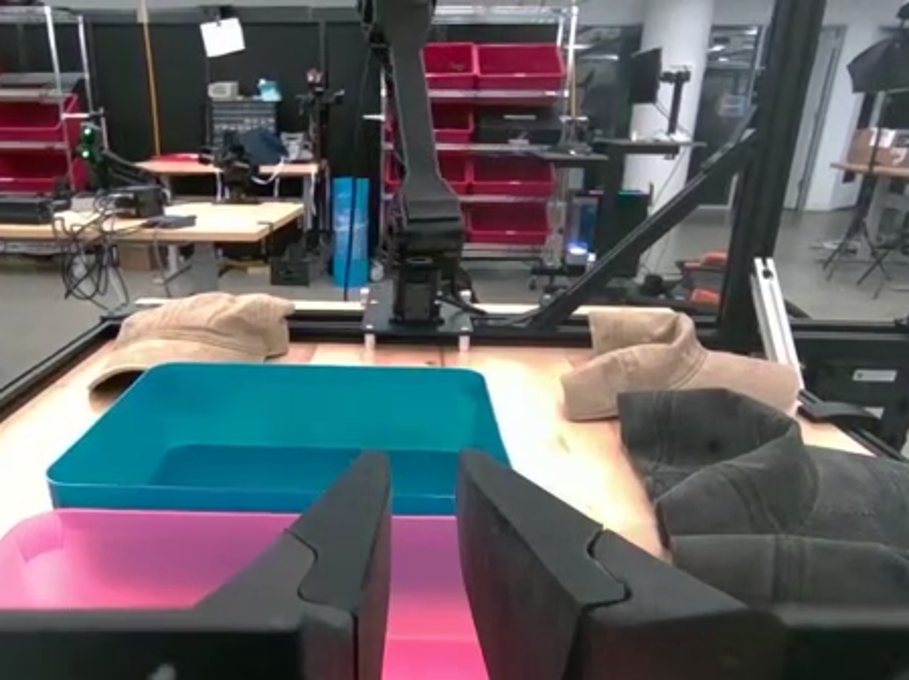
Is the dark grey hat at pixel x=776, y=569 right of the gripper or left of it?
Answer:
right
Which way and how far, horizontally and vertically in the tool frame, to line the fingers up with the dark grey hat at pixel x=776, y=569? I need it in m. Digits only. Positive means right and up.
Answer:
0.190, -0.145
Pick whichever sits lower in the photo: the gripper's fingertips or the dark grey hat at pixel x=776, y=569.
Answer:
the dark grey hat at pixel x=776, y=569
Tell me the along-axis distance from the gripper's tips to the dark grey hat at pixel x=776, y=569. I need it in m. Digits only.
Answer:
0.170
